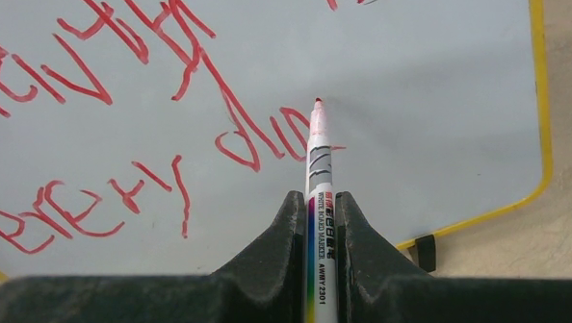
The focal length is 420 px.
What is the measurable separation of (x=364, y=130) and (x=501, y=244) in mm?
162

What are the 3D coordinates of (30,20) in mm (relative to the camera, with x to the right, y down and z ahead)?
(-98, -55, 170)

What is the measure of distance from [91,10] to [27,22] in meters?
0.027

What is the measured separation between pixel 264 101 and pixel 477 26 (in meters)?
0.093

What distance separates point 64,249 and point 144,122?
0.120 m

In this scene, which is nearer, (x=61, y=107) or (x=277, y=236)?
(x=277, y=236)

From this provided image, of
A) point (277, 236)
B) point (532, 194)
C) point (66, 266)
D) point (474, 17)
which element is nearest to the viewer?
point (277, 236)

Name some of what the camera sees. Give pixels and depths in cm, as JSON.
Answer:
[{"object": "white marker", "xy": [321, 238], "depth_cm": 11.2}, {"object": "board", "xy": [431, 64], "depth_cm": 16.8}]

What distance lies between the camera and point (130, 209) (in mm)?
237

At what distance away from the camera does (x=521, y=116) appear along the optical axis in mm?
183

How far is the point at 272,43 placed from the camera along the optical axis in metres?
0.168

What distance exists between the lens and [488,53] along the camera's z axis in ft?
0.538

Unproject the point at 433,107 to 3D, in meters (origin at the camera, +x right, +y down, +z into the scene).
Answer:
(0.066, -0.024, 0.181)

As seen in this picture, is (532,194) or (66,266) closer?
(532,194)

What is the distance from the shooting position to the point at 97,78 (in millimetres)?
185

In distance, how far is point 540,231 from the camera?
0.900 feet

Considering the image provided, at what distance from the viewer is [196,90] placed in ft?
0.606

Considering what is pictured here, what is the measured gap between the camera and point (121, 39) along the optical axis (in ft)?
0.566
